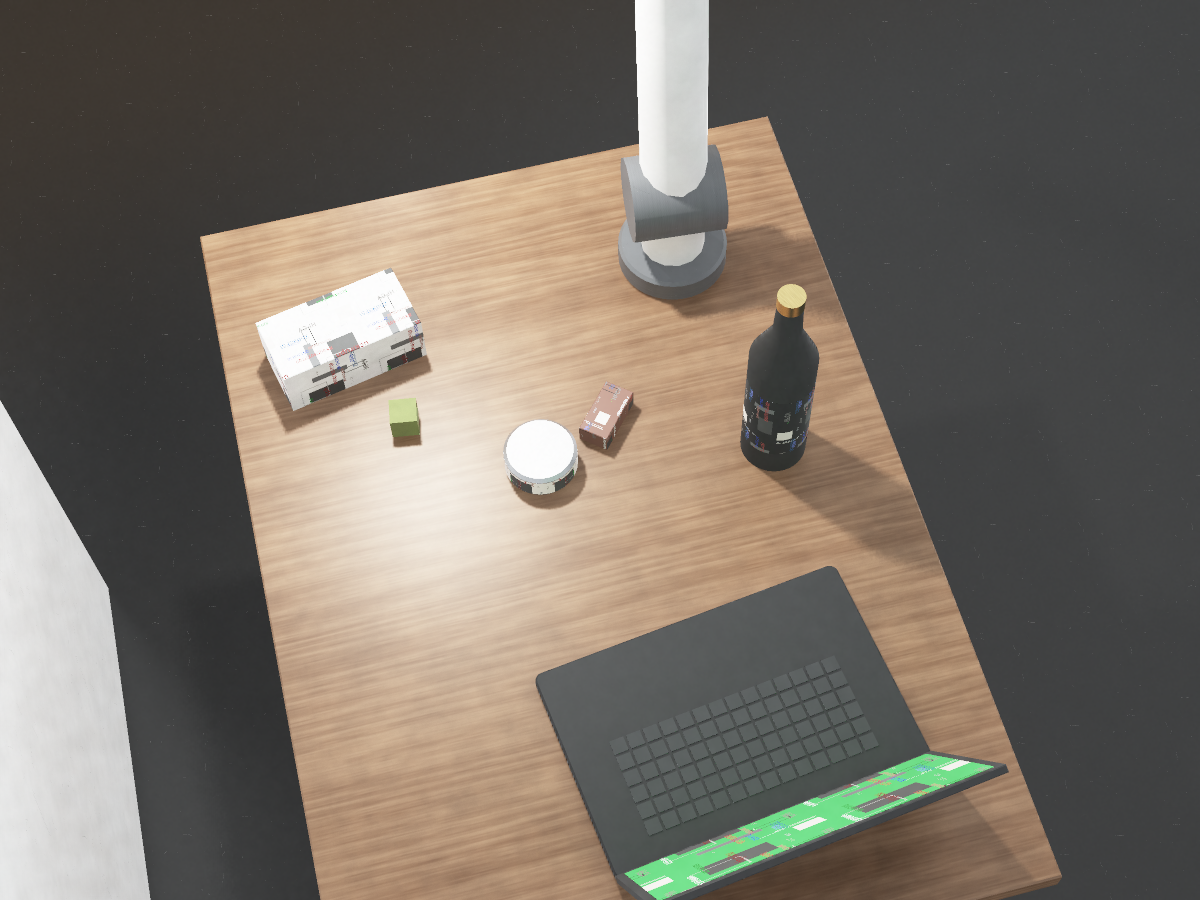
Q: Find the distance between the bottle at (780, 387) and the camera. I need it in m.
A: roughly 1.98 metres
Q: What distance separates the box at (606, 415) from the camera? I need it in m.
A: roughly 2.15 metres
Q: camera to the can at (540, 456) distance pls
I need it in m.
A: roughly 2.11 metres
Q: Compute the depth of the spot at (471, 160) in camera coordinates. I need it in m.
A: roughly 3.47 metres
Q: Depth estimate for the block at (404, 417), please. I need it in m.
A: roughly 2.14 metres
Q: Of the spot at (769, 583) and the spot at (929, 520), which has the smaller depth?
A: the spot at (769, 583)
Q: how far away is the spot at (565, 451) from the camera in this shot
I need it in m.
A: roughly 2.11 metres
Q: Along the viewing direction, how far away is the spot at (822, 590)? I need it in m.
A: roughly 2.05 metres
